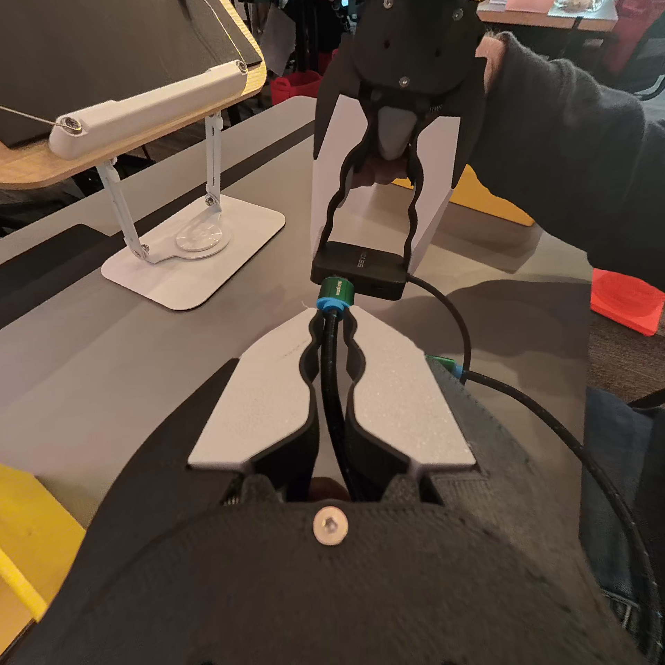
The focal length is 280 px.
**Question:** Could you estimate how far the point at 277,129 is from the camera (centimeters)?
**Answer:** I'd say 65.4 centimeters.

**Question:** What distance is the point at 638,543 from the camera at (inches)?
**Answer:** Roughly 8.0 inches.

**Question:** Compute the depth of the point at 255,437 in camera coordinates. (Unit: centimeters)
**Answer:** The camera is 6.8 centimeters from the point at 255,437.

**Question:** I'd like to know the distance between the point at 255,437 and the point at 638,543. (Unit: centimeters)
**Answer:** The distance is about 30.4 centimeters.

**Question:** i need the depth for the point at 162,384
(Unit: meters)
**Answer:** 0.275 meters or so.

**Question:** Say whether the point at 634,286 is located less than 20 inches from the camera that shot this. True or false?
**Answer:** false

